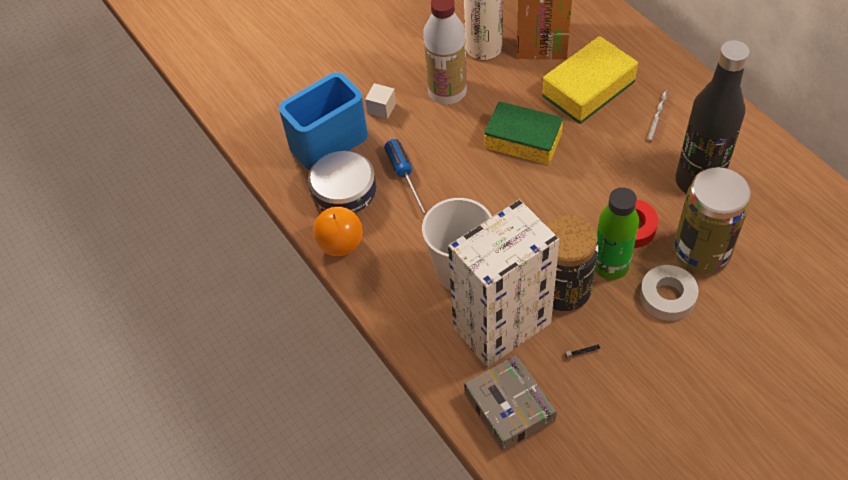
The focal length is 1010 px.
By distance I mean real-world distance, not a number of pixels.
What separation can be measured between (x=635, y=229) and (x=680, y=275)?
0.320ft

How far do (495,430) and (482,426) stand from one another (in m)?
0.034

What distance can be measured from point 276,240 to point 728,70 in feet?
4.167

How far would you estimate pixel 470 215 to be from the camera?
118.8cm

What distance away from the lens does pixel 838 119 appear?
146.9cm

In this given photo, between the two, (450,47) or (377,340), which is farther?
(450,47)

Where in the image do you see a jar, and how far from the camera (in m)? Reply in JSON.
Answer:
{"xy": [574, 261], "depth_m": 1.101}

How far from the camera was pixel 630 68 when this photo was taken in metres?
1.351

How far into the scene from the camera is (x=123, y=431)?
1.947 m

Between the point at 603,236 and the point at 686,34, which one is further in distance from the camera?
the point at 686,34

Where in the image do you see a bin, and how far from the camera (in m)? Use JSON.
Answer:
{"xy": [330, 128], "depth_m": 1.291}

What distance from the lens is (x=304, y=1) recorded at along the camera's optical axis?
1515 mm

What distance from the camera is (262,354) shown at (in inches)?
79.69

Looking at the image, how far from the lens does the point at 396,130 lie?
1363mm

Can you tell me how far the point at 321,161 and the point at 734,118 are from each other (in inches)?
20.05

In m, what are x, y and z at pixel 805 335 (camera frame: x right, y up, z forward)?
(0.438, -0.110, 1.157)

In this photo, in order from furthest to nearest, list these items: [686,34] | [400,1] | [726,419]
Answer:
[686,34], [400,1], [726,419]

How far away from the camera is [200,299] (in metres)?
2.105

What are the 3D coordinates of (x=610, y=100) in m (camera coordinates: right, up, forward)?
(0.253, 0.190, 1.369)
